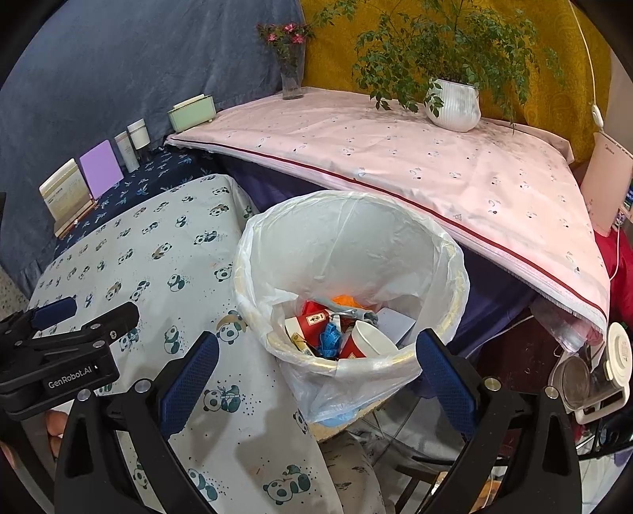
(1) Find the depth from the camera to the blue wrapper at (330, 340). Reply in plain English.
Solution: The estimated depth of the blue wrapper at (330, 340) from the camera is 34.9 cm.
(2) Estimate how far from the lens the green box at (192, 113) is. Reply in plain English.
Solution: The z-distance from the camera to the green box at (192, 113) is 71.7 cm.
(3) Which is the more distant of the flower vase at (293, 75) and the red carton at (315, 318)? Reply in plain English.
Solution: Between the flower vase at (293, 75) and the red carton at (315, 318), the one lying at greater depth is the flower vase.
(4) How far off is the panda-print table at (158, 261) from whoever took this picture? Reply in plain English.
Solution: The panda-print table at (158, 261) appears at a camera distance of 29.7 cm.
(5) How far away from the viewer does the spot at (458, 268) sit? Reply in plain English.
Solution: Along the camera's viewing axis, the spot at (458, 268) is 22.0 cm out.
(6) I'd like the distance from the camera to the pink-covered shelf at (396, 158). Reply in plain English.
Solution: By my estimate, the pink-covered shelf at (396, 158) is 35.8 cm from the camera.
